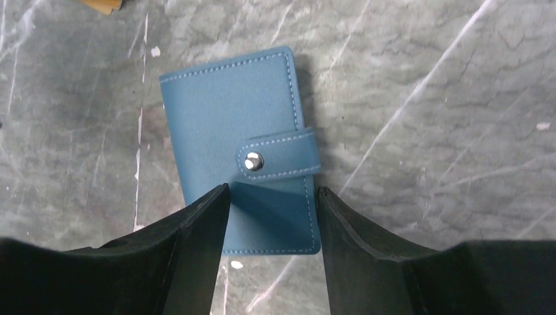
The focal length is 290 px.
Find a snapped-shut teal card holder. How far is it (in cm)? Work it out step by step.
Location: (244, 142)
Endpoints: (226, 60), (268, 254)
Size in the image = sqrt((268 - 226)**2 + (254 - 60)**2) = 198 px
Real size ~ 10.3 cm
Depth = focal length * real size / size in the image = 290 * 10.3 / 198 = 15.1 cm
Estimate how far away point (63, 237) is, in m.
0.239
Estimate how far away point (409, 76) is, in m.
0.130
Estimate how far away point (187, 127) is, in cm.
15.3
